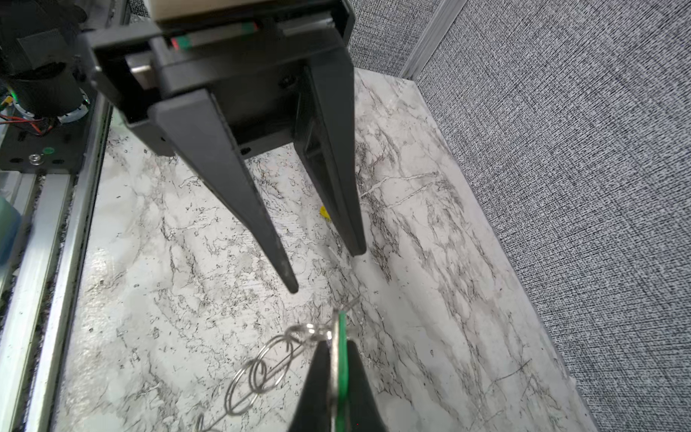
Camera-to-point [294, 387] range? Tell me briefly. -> Along the camera's viewing axis, point [294, 387] is 30.0 cm out.
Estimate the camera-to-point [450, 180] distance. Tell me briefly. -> Along the camera's viewing axis, point [450, 180] is 61.9 cm out.
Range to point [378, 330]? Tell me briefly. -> Point [378, 330] is at a depth of 37.4 cm.
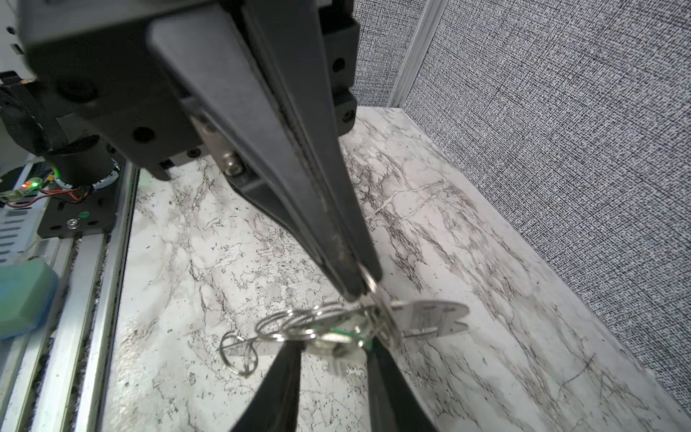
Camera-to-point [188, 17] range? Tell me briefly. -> Along the camera's viewing axis, point [188, 17] is 6.2 cm out.
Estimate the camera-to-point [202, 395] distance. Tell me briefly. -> Along the camera's viewing axis, point [202, 395] is 24.2 cm out.
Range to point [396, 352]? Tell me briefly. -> Point [396, 352] is at a depth of 31.2 cm.
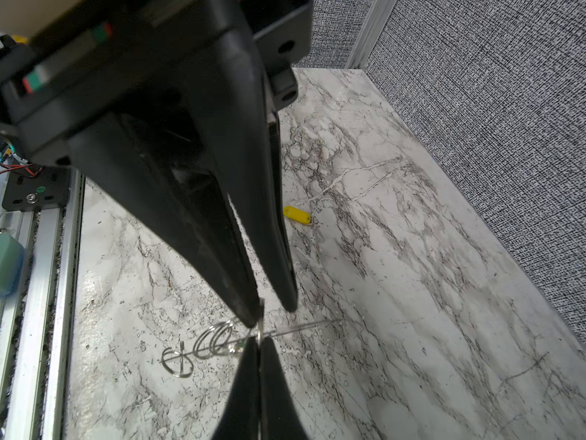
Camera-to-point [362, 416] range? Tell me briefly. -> Along the camera's viewing axis, point [362, 416] is 30.5 cm out.
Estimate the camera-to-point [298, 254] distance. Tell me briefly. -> Along the camera's viewing axis, point [298, 254] is 38.4 cm out.
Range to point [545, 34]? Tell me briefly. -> Point [545, 34] is at a depth of 46.4 cm.
